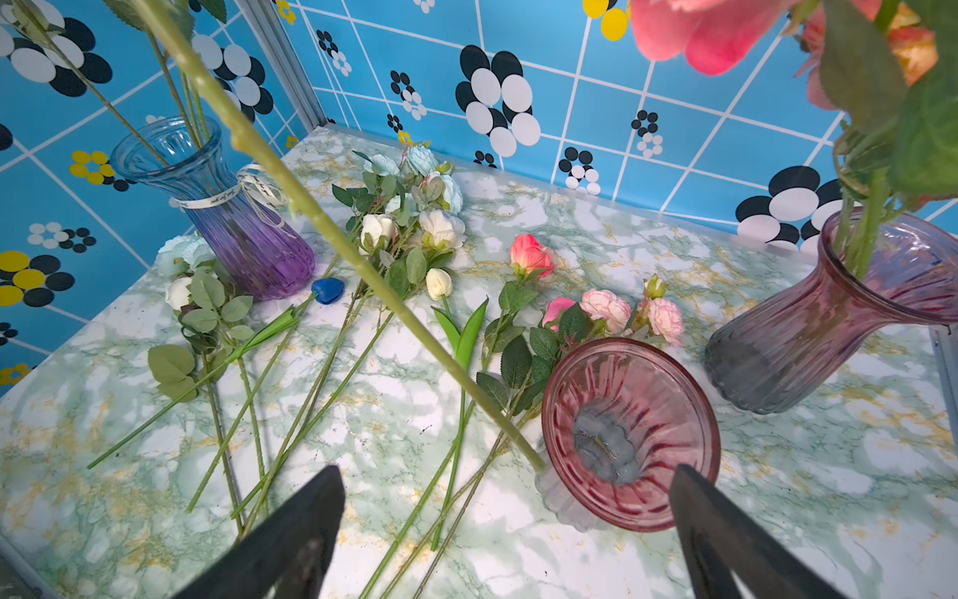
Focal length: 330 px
**Question:** What forward distance along the gripper's axis separates the fingertips from the pink vase at <773, 354>?
**Answer:** 21.1 centimeters

**Question:** I need to center on the small flower at <663, 310>. Shift left or right?
**Answer:** right

**Question:** How far to the left or right of where the gripper is pointing is the pink vase at <773, 354>?
**Answer:** right 27.1 centimeters

**Question:** Depth to the small flower at <663, 310>, please.
**Answer:** 40.4 centimeters

